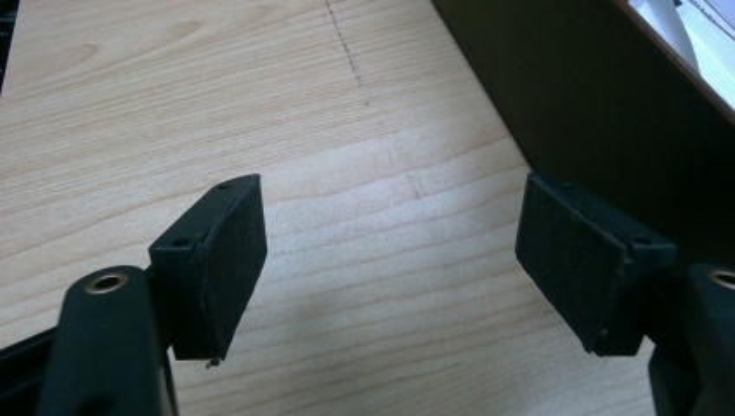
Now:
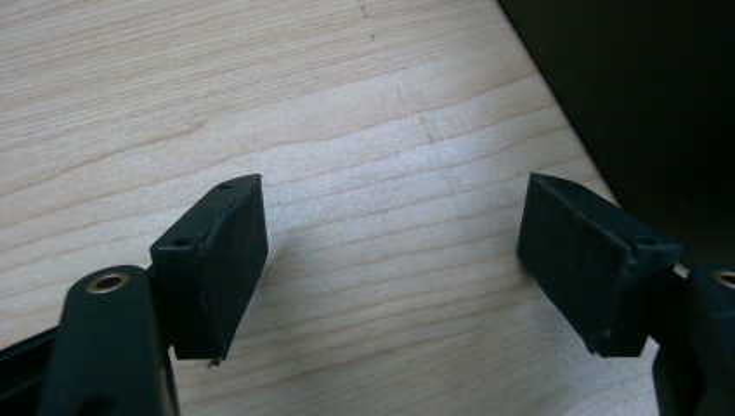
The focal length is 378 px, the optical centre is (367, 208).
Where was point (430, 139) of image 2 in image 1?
[416, 195]
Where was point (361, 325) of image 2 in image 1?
[354, 362]
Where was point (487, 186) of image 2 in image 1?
[466, 237]
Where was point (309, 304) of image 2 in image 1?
[309, 343]
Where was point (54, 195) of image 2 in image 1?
[85, 243]
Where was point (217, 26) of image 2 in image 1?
[231, 94]
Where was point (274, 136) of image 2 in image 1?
[280, 191]
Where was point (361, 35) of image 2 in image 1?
[356, 102]
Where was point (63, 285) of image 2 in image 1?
hidden
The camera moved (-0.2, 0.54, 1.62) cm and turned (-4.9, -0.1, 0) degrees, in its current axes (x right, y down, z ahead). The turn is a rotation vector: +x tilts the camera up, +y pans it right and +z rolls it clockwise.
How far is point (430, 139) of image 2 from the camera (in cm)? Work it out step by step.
Same point in image 1: (416, 195)
Lens distortion: small
With the camera's turn undone = (416, 195) rotated by (4.9, 0.1, 0) degrees = (417, 162)
Parallax in y = 162 − 139 = 23 px
Pixels from centre = 162 − 208 = -46 px
Depth = (focal length × move down − pixels from centre × move ahead) ÷ parallax = (378 × 0.54 − (-46) × 1.62) ÷ 23 = (204.12 − (-74.52)) ÷ 23 = 278.64 ÷ 23 = 12.1 cm
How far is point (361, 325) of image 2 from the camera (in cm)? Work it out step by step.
Same point in image 1: (354, 362)
Lens distortion: small
With the camera's turn undone = (354, 362) rotated by (4.9, 0.1, 0) degrees = (355, 325)
Parallax in x = 355 − 361 = -6 px, too small to triangulate
Depth by eye ≈ 9.8 cm
